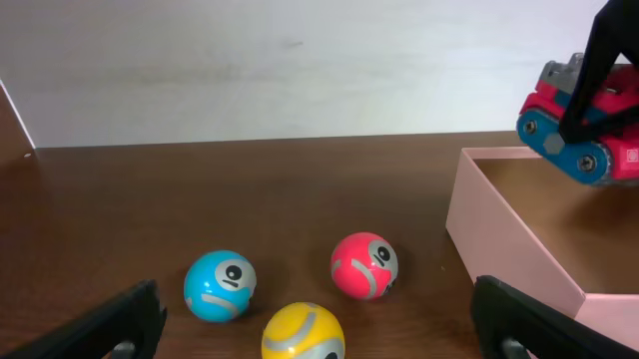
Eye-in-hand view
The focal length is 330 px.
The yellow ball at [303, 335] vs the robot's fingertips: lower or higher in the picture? lower
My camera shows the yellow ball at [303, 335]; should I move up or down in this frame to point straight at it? down
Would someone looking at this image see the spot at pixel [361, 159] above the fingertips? yes
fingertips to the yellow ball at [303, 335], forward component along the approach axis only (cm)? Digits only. 7.2
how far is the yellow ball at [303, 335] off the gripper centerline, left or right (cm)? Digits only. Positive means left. 1.1
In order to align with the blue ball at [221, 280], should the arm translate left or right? left
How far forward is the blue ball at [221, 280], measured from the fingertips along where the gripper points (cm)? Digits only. 12.0
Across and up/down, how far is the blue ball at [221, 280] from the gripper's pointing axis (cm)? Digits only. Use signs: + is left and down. (7.7, 10.8)
